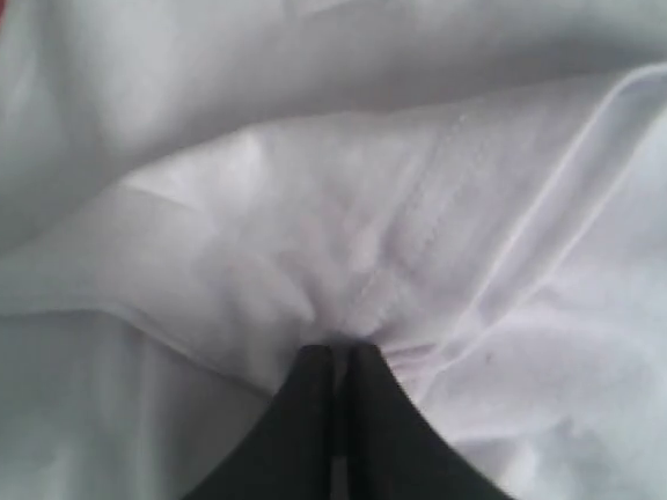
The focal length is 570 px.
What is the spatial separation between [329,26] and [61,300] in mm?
93

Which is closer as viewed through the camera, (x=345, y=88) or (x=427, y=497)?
(x=427, y=497)

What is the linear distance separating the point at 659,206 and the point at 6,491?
0.159 m

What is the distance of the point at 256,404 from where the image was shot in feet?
0.431

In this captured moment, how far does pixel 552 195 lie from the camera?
127mm

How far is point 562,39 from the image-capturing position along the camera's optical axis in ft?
0.453

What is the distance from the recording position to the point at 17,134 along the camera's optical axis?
14.2cm

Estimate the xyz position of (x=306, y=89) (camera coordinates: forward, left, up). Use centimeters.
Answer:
(14.2, 0.7, 4.0)

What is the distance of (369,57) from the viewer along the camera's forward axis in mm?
142

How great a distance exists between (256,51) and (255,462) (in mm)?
104

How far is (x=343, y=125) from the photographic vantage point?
0.130m

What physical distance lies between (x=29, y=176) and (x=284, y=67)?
6.8 cm

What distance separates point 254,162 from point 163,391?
0.056 m

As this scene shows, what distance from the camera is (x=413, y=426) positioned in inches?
3.36

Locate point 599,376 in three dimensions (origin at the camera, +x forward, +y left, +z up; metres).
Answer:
(0.128, -0.059, -0.028)

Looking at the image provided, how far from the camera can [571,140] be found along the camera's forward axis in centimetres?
12.6

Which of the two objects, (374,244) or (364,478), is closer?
(364,478)

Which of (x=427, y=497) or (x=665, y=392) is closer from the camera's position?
(x=427, y=497)

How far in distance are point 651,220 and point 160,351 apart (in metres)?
0.116

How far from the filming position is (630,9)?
0.137 meters

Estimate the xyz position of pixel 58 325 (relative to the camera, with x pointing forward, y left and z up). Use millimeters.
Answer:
(137, 65, -18)
